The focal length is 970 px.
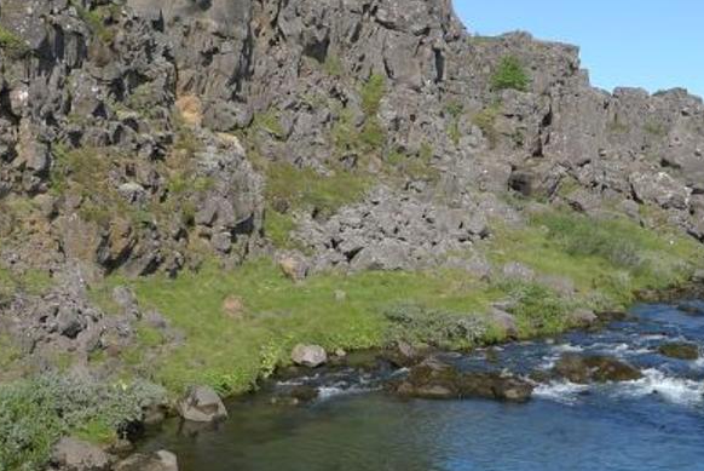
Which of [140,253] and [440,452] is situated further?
[140,253]

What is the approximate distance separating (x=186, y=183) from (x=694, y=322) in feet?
130

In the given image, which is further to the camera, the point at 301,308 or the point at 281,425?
the point at 301,308

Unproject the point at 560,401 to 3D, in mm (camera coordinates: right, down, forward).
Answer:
(11494, 9177, 52699)

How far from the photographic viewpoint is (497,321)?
67790 millimetres

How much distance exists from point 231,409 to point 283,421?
10.3 feet

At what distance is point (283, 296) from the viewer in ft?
213

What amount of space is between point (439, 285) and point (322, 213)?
1233cm

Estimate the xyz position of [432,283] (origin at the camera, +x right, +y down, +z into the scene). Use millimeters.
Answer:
(6121, 3791, 73734)

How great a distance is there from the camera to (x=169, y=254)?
61603 mm

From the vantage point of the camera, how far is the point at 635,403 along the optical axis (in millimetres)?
52378

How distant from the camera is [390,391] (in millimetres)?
53214

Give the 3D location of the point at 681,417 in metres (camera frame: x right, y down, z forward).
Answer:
(17.28, 9.55, 50.06)

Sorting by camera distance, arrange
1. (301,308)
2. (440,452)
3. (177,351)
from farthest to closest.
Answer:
(301,308) → (177,351) → (440,452)

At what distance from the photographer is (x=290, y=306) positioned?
63.6m

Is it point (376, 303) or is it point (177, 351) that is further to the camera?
point (376, 303)

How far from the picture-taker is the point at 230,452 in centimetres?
4220

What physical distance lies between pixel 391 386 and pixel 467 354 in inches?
393

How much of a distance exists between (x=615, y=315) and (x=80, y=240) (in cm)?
4247

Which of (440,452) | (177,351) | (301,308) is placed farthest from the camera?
(301,308)

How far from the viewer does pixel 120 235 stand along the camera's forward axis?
58.3m

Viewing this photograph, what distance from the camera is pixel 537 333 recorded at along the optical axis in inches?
2727

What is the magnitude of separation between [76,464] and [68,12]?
37.2 meters
